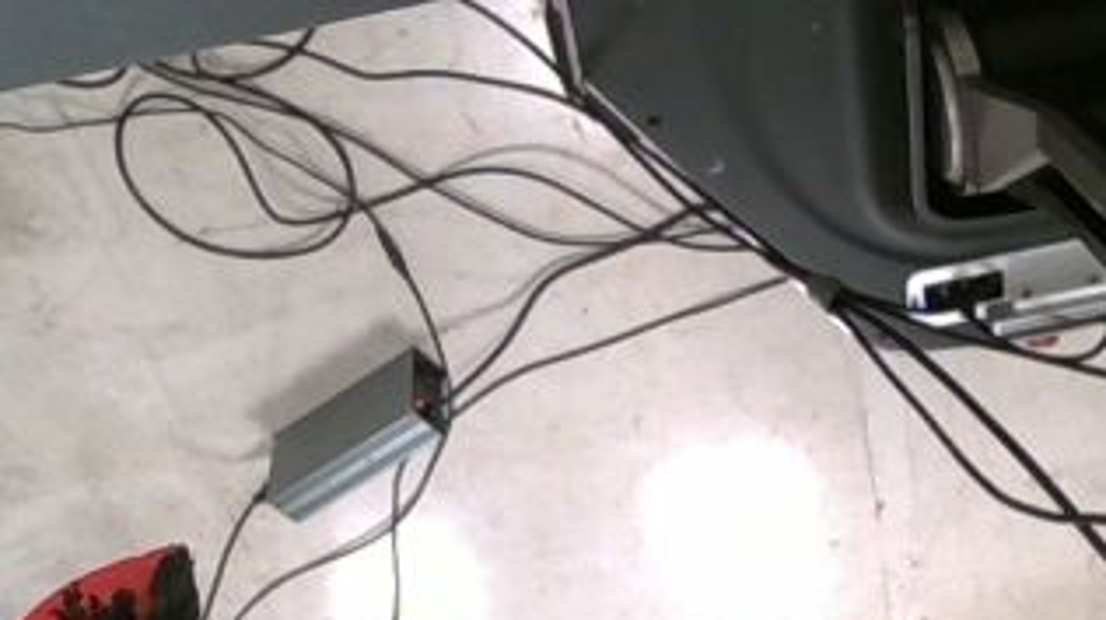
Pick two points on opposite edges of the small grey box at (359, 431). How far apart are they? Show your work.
Physical span: about 23.6 cm
Endpoints: (268, 487), (442, 382)
Span in the image = sqrt((442 - 268)^2 + (487 - 382)^2) = 203 px
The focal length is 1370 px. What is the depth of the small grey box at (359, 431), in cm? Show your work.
Distance = focal length * physical span / span in the image = 1370 * 23.6 / 203 = 159.3 cm
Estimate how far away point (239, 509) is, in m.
1.703
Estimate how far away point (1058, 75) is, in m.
0.861
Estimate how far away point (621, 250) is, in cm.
148.6
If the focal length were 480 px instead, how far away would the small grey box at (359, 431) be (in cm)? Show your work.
Distance = focal length * physical span / span in the image = 480 * 23.6 / 203 = 55.8 cm
